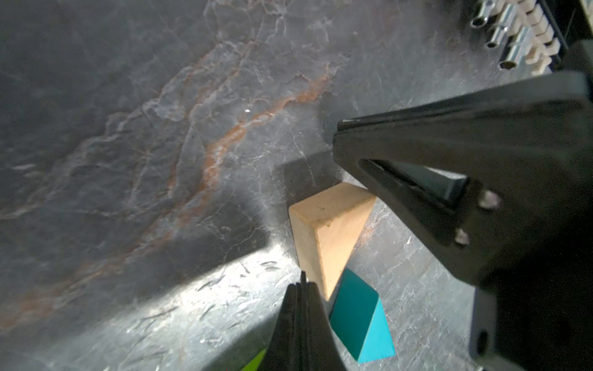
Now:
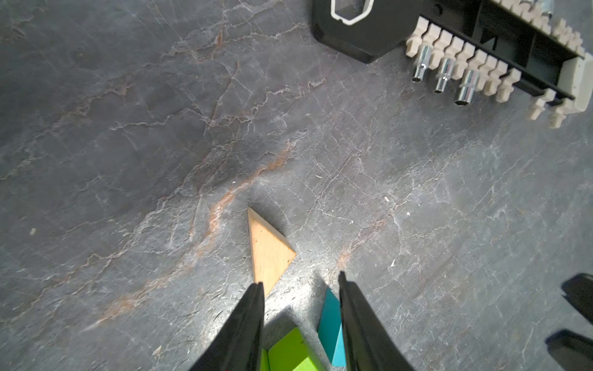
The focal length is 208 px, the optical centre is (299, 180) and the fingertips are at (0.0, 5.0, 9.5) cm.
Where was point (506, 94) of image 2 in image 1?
[543, 65]
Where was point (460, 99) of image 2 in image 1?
[509, 59]
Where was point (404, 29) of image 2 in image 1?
out of view
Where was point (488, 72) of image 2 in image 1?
[537, 35]
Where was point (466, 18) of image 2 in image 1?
out of view
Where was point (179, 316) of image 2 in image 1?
[144, 317]
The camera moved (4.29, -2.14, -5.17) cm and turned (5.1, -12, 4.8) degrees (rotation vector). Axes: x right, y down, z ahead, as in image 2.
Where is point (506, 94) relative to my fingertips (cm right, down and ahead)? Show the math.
Match in image 1: (543, 65)
Lens distortion: small
Corrected for the turn = (543, 65) rotated by (-5.1, 12, -4.8) degrees = (645, 28)
Parallax in x = 645 - 506 = 139 px
Pixels from centre = 645 - 299 = 346 px
Depth = (focal length × move right - pixels from centre × move ahead) / parallax = (208 × 4.29 - 346 × (-5.17)) / 139 = (892.32 - (-1788.82)) / 139 = 2681.14 / 139 = 19.3 cm
Right of the camera ≈ 19.4 cm
Down from the camera ≈ -7.5 cm
Offset = (right, down, depth) - fingertips = (19.4, -7.5, 19.3) - (0.0, 5.0, 9.5) = (19.4, -12.5, 9.8) cm
Between the fingers? no
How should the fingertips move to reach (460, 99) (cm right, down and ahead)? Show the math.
Match in image 1: (509, 59)
Lens distortion: small
Corrected for the turn = (509, 59) rotated by (-5.1, 12, -4.8) degrees = (590, 31)
Parallax in x = 590 - 460 = 130 px
Pixels from centre = 590 - 299 = 291 px
Depth = (focal length × move right - pixels from centre × move ahead) / parallax = (208 × 4.29 - 291 × (-5.17)) / 130 = (892.32 - (-1504.47)) / 130 = 2396.79 / 130 = 18.4 cm
Right of the camera ≈ 14.3 cm
Down from the camera ≈ -6.7 cm
Offset = (right, down, depth) - fingertips = (14.3, -6.7, 18.4) - (0.0, 5.0, 9.5) = (14.3, -11.7, 8.9) cm
Between the fingers? no
